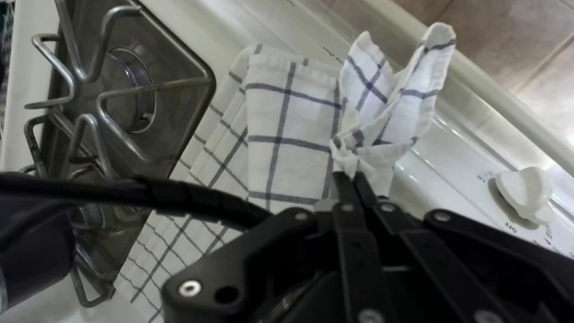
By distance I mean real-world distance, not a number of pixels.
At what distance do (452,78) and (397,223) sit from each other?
27.5cm

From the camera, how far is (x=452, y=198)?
250 mm

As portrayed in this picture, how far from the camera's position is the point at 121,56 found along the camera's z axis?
13.51 inches

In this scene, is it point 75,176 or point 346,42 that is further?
point 75,176

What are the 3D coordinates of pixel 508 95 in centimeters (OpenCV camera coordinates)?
(21.2, -6.5, 31.8)

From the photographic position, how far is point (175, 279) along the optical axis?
89mm

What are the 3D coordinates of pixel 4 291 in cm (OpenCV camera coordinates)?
(-31.5, 14.2, 36.4)

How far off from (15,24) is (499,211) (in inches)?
21.96

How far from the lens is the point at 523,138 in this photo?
1.059 ft

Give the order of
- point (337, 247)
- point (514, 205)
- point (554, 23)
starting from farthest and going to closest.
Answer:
point (554, 23), point (514, 205), point (337, 247)

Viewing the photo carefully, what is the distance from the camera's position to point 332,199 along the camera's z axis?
0.484ft

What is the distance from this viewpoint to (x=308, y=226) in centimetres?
11.7

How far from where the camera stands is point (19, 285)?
0.378 meters

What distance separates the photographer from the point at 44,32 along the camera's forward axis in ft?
1.271

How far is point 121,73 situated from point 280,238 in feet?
1.054

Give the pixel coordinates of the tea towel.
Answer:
(287, 134)

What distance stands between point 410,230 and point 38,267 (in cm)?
45.6

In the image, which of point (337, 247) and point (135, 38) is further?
point (135, 38)
